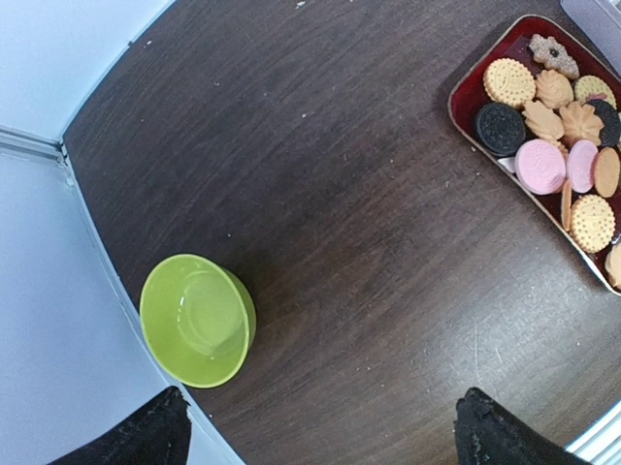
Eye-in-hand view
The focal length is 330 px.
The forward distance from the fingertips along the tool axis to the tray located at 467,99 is 0.206 m.
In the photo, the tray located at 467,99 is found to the right of the gripper.
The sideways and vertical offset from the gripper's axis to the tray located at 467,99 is 0.122 m to the right and 0.099 m up.
